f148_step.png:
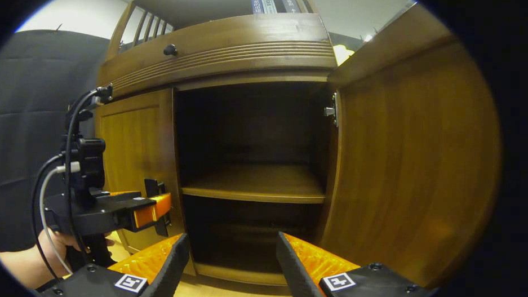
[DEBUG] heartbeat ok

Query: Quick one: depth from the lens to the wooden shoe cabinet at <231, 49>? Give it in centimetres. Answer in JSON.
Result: {"estimate_cm": 26.7}
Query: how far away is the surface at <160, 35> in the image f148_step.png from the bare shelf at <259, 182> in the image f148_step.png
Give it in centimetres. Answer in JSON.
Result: {"estimate_cm": 80.3}
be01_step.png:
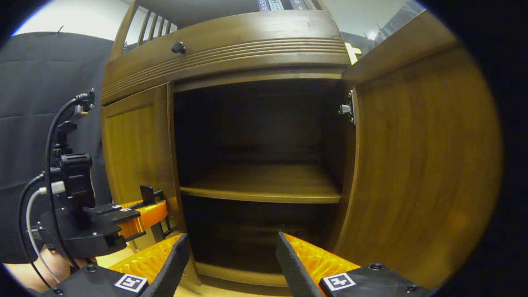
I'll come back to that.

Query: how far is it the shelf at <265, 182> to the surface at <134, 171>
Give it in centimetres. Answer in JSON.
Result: {"estimate_cm": 29.4}
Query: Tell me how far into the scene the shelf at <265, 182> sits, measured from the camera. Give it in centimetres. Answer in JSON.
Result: {"estimate_cm": 38.0}
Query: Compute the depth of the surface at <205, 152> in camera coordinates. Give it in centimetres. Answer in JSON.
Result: {"estimate_cm": 67.8}
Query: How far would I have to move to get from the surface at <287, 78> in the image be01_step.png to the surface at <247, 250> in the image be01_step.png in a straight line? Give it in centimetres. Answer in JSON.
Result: {"estimate_cm": 55.2}
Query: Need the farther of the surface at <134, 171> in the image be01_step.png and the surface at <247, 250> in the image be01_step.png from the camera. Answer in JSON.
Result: {"estimate": "surface at <247, 250> in the image be01_step.png"}
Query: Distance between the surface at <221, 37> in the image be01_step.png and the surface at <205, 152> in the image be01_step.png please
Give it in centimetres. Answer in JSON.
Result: {"estimate_cm": 51.1}
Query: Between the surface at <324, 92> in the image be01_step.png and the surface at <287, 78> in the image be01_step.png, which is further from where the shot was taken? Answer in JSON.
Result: {"estimate": "surface at <324, 92> in the image be01_step.png"}
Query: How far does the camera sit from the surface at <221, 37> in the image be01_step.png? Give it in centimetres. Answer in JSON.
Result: {"estimate_cm": 26.3}
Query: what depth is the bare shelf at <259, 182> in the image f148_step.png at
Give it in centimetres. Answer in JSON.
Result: {"estimate_cm": 38.9}
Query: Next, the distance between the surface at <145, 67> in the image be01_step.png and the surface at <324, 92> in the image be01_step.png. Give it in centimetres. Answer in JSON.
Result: {"estimate_cm": 43.1}
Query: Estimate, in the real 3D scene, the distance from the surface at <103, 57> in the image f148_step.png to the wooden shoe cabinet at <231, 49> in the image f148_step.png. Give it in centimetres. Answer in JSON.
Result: {"estimate_cm": 120.9}
